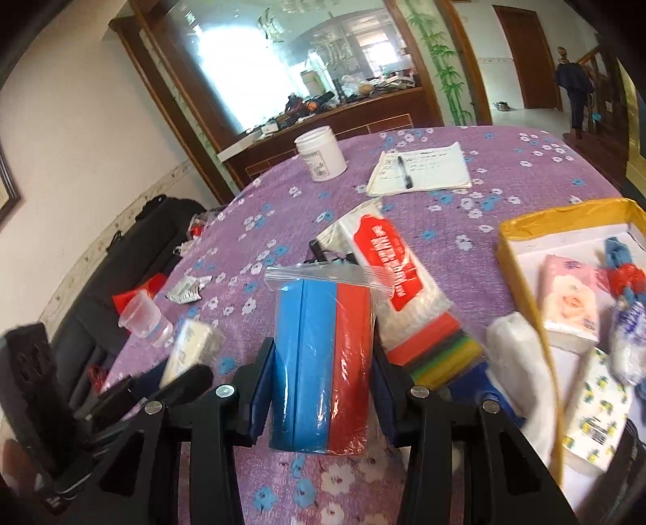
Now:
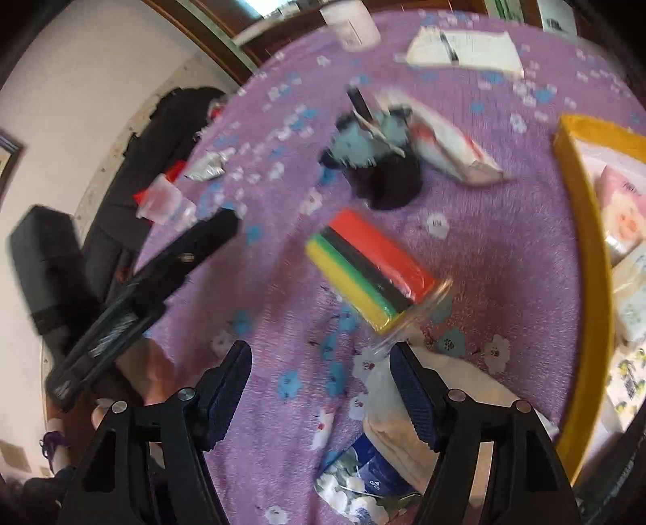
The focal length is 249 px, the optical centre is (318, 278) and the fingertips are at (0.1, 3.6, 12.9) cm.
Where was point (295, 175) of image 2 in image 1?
[265, 311]
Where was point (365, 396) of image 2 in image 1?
[336, 505]
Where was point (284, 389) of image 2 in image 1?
[260, 502]
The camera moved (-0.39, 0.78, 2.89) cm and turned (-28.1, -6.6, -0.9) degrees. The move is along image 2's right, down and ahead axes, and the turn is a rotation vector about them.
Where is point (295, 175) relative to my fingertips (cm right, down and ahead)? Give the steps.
Same point in image 1: (265, 311)
Lens distortion: too large to triangulate
Estimated depth ≈ 24.9 cm
Right of the camera ≈ -2.5 cm
Down from the camera ≈ -11.1 cm
From the fingertips = (right, down, depth) - fingertips = (-2.5, -11.1, 24.9) - (0.1, 3.6, 12.9) = (-2.6, -14.7, 12.0) cm
Between the fingers? no
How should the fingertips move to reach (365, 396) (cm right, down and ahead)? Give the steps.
Same point in image 1: (336, 505)
Lens distortion: too large to triangulate
Estimated depth ≈ 14.3 cm
Right of the camera ≈ 3.0 cm
Down from the camera ≈ 7.4 cm
From the fingertips = (right, down, depth) - fingertips = (3.0, 7.4, 14.3) - (0.1, 3.6, 12.9) = (2.9, 3.8, 1.4) cm
Between the fingers? no
